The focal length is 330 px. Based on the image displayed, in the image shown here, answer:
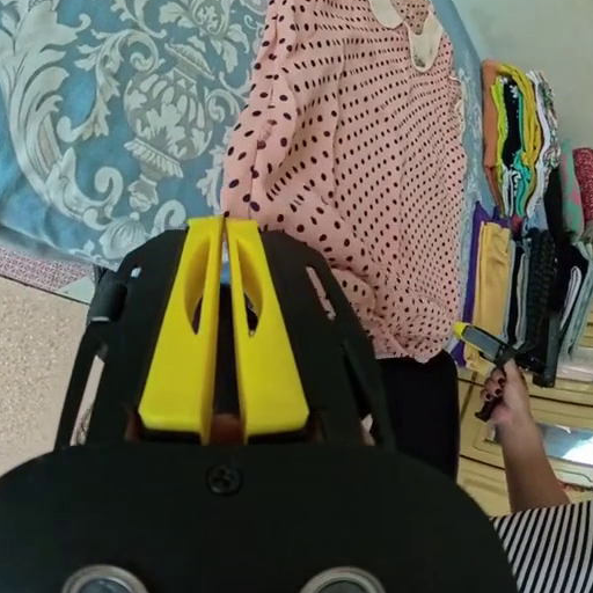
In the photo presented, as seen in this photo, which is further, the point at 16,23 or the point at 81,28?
the point at 81,28

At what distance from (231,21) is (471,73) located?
104.4 cm

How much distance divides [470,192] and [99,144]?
906 mm

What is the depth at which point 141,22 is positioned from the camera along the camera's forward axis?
6.83 inches

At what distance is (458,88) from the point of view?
2.309 ft

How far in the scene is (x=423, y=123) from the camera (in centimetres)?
54.9

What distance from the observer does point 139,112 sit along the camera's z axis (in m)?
0.190

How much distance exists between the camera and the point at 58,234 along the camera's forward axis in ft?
0.619

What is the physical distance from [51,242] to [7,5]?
185 millimetres

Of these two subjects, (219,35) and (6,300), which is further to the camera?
(6,300)

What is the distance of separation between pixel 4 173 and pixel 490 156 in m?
1.185

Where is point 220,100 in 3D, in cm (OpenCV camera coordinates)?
(-6.0, -16.7, 23.9)

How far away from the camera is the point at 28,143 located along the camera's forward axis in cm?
13.9

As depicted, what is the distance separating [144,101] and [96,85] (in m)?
0.038

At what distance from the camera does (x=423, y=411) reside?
66.5cm

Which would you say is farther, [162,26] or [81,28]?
[162,26]

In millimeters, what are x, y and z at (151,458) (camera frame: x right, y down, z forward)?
(-24, 30, 52)

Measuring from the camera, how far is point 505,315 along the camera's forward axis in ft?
3.719

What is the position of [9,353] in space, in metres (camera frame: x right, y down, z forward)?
(-0.671, 0.176, 0.584)

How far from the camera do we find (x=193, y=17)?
0.205 meters

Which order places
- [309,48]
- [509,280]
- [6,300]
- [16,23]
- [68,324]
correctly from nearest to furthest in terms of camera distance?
[16,23]
[309,48]
[6,300]
[68,324]
[509,280]

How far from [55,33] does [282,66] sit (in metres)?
0.213

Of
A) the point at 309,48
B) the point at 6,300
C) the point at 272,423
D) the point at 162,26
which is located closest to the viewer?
the point at 272,423
